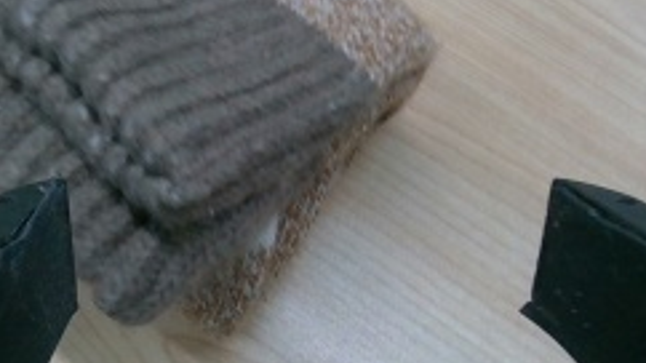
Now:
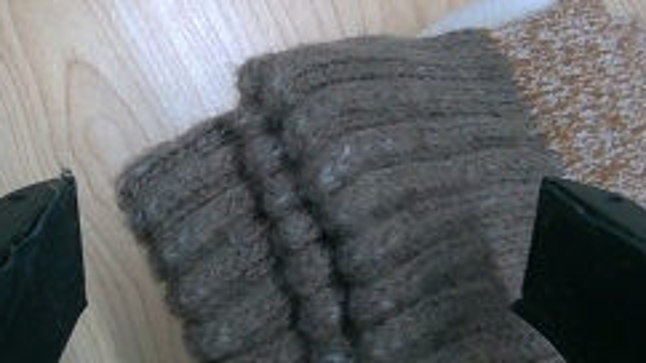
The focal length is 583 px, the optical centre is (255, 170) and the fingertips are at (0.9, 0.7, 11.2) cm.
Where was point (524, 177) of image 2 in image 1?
[247, 19]
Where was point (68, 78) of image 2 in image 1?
out of view
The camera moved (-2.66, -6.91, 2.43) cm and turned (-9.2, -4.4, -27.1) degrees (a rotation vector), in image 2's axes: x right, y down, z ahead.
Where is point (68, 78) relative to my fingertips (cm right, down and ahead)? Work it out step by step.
In image 1: out of view, so can't triangulate
Estimated depth ≈ 17.9 cm
Right of the camera = (x - centre x) × depth / focal length = (68 - 255) × 17.9 / 583 = -5.7 cm
Down from the camera = (y - centre y) × depth / focal length = (78 - 170) × 17.9 / 583 = -2.8 cm
Offset = (right, down, depth) - fingertips = (-5.7, -2.8, 17.9) - (0.9, 0.7, 11.2) = (-6.6, -3.5, 6.7) cm
Between the fingers? no
